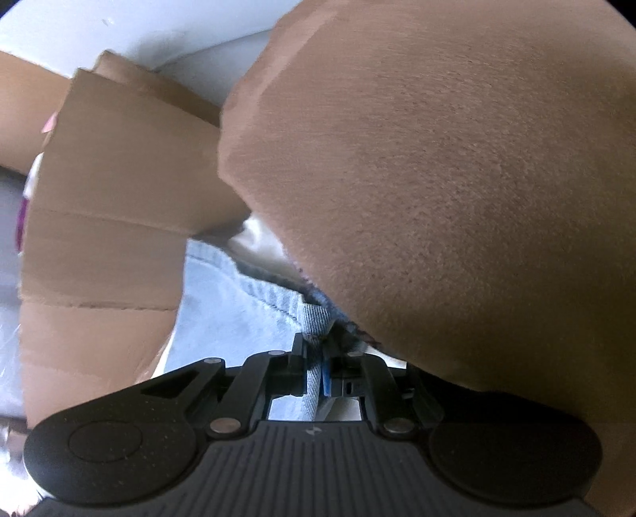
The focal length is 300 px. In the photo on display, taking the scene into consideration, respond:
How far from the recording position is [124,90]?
151 mm

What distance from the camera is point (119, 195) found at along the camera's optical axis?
0.20m

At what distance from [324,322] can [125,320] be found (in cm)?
28.4

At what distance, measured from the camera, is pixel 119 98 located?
151mm

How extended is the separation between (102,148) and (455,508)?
26.6 cm

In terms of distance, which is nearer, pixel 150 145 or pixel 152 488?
pixel 152 488

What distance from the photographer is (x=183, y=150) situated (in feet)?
0.70

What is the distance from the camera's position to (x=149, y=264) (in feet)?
0.88

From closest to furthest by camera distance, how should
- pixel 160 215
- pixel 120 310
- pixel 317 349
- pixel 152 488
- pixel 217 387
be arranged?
pixel 152 488, pixel 217 387, pixel 317 349, pixel 160 215, pixel 120 310

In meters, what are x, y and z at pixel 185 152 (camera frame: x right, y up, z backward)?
(-0.111, 0.101, -0.216)

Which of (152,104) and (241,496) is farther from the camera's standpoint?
(152,104)

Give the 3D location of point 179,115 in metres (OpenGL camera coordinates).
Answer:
(-0.110, 0.125, -0.193)

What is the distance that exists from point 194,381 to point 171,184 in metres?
0.21

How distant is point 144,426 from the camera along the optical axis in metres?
0.05

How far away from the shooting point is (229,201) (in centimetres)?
26.8

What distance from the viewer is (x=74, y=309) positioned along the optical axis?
239 millimetres

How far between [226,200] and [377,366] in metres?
0.23

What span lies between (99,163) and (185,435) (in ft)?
0.73

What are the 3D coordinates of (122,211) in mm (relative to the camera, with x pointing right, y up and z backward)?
(-169, 53, -213)

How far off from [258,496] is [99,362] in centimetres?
41.7

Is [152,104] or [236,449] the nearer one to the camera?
[236,449]

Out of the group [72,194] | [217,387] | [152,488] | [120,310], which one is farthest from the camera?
[120,310]

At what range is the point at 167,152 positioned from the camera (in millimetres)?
207
